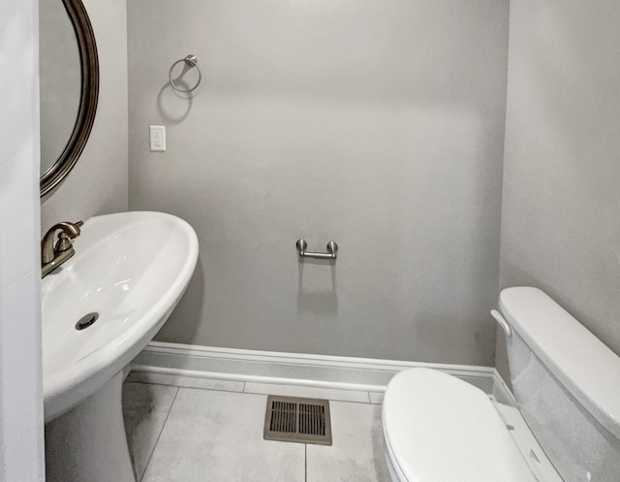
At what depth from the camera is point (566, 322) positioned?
3.57 ft

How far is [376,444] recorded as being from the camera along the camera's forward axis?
1.56 meters

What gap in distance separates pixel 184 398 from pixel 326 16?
1766 millimetres

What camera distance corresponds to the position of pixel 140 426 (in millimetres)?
1585

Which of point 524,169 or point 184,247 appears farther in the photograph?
point 524,169

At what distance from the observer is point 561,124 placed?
1.31 metres

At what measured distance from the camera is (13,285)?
32cm

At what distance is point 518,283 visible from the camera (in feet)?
5.19

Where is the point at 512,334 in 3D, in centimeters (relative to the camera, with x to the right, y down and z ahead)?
(59, 27, 114)

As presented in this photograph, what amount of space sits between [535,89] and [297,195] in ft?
3.30

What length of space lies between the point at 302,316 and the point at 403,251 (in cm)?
55

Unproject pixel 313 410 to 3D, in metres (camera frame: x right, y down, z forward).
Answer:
(0.01, 0.74, 1.72)

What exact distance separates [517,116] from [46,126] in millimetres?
1724

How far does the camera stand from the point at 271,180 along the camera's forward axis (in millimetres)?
1772

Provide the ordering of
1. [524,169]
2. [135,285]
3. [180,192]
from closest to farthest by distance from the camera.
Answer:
[135,285]
[524,169]
[180,192]

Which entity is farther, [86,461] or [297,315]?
[297,315]

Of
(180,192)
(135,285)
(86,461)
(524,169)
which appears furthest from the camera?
(180,192)

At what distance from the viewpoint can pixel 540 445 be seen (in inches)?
40.1

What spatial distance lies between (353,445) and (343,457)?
2.9 inches

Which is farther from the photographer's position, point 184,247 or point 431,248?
point 431,248

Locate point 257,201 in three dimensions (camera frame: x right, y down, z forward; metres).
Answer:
(-0.24, -0.18, 1.79)

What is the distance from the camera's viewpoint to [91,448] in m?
1.06

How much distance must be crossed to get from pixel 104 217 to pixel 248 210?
0.59 metres
